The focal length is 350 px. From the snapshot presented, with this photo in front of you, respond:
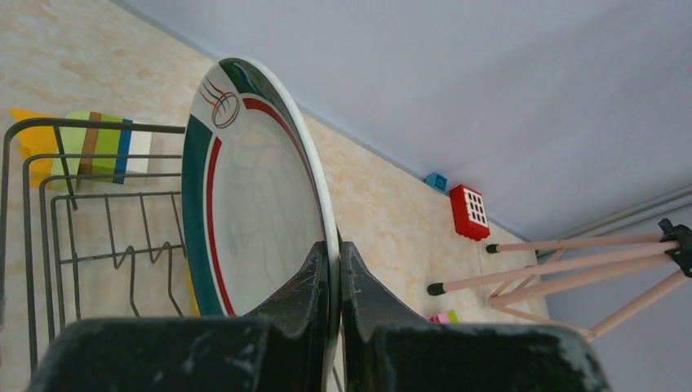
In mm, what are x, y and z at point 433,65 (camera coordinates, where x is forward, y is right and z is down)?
(531, 132, -200)

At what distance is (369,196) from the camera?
58.8cm

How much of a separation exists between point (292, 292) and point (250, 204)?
142 millimetres

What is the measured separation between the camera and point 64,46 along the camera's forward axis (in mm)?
409

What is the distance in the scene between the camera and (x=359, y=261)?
116 millimetres

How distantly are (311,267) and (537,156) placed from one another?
0.664m

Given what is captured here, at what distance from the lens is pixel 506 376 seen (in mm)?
30

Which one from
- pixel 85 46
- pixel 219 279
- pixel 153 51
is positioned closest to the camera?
pixel 219 279

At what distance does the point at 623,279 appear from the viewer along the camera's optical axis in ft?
2.222

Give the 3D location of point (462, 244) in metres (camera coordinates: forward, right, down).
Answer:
(0.673, 0.221, 0.088)

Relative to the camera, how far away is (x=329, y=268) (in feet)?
0.371

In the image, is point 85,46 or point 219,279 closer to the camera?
point 219,279

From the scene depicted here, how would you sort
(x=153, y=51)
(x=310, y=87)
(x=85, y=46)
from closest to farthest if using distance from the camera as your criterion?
(x=85, y=46) → (x=153, y=51) → (x=310, y=87)

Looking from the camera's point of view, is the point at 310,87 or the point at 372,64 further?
the point at 310,87

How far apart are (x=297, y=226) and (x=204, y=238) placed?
0.106m

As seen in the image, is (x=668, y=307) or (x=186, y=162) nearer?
(x=186, y=162)

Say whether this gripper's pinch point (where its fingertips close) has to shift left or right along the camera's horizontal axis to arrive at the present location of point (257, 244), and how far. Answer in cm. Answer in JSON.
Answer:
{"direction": "left", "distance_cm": 5.2}

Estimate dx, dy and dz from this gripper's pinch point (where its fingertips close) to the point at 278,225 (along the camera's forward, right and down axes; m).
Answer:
(0.055, -0.035, -0.005)

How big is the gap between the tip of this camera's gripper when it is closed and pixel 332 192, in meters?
0.396

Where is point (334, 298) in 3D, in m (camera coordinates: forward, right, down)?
(0.112, -0.004, 0.032)

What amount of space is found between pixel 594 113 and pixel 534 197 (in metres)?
0.224

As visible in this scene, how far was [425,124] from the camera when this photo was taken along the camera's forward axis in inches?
24.39

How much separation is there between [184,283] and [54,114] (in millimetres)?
226

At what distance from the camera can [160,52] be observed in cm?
48.1

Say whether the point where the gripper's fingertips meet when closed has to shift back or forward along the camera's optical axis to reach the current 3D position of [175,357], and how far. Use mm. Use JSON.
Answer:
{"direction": "back", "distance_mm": 118}

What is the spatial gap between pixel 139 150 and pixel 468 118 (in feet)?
1.622

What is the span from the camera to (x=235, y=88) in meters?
0.199
